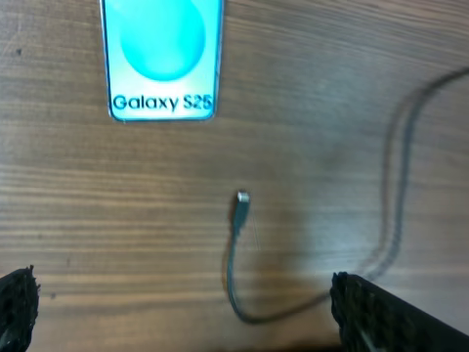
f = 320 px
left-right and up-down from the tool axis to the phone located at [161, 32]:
left by 17 millimeters and up by 67 millimeters
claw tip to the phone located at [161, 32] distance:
151 millimeters
